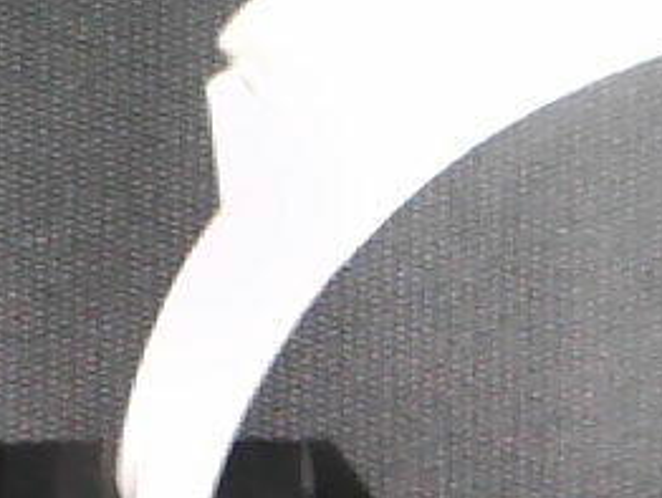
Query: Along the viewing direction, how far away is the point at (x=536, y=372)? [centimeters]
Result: The camera is 23.8 cm from the point at (x=536, y=372).
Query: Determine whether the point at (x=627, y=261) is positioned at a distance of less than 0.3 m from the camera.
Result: yes
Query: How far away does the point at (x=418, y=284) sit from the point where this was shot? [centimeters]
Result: Its depth is about 23.1 cm.
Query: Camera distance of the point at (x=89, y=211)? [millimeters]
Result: Its depth is about 215 mm.
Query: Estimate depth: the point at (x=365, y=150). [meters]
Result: It's roughly 0.104 m from the lens.
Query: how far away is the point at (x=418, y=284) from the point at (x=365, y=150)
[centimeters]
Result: That's roughly 12.9 cm.
